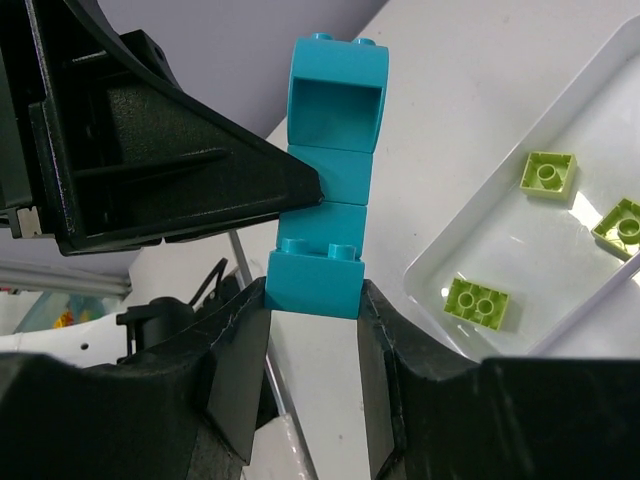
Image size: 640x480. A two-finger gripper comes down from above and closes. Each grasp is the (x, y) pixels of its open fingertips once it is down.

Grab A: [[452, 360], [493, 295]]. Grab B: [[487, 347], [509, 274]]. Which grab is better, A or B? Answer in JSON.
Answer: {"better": "B", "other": "finger_hits_object"}

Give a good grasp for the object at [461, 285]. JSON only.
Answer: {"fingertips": [[473, 336], [492, 275]]}

